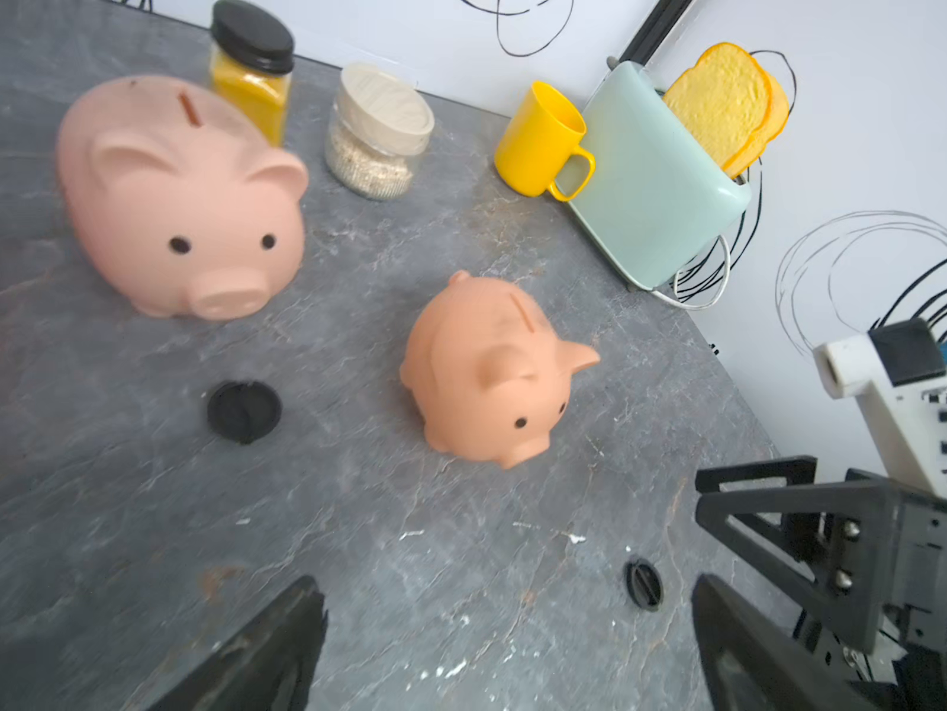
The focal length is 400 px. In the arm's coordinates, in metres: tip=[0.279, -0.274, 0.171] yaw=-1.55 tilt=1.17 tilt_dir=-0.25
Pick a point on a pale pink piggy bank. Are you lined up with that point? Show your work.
Pale pink piggy bank: pixel (184, 194)
Where the gripper would land if lowered straight down: (342, 628)
Error right in the image: about -0.123 m
Error up in the image: about 0.146 m
Image right, in the arm's axes = (cos(yaw), sin(yaw)) = (cos(-1.55), sin(-1.55)) = (0.021, -1.000)
Image up, in the arm's axes = (-sin(yaw), cos(yaw)) = (1.000, 0.021)
Move = error right * image right + error up * image up = -0.123 * (0.021, -1.000) + 0.146 * (1.000, 0.021) = (0.143, 0.126) m
Goal = tip + move = (0.279, -0.274) + (0.143, 0.126) = (0.422, -0.148) m
Length of the move = sqrt(0.143^2 + 0.126^2) = 0.191 m
Lined up (within 0.02 m)? 0.191 >= 0.02, so no
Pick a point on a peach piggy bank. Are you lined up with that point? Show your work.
Peach piggy bank: pixel (488, 368)
Where the gripper would land if lowered straight down: (342, 628)
Error right in the image: about 0.033 m
Error up in the image: about 0.112 m
Image right, in the arm's axes = (cos(yaw), sin(yaw)) = (cos(-1.55), sin(-1.55)) = (0.021, -1.000)
Image up, in the arm's axes = (-sin(yaw), cos(yaw)) = (1.000, 0.021)
Move = error right * image right + error up * image up = 0.033 * (0.021, -1.000) + 0.112 * (1.000, 0.021) = (0.113, -0.031) m
Goal = tip + move = (0.279, -0.274) + (0.113, -0.031) = (0.392, -0.305) m
Length of the move = sqrt(0.113^2 + (-0.031)^2) = 0.117 m
Lined up (within 0.02 m)? 0.117 >= 0.02, so no
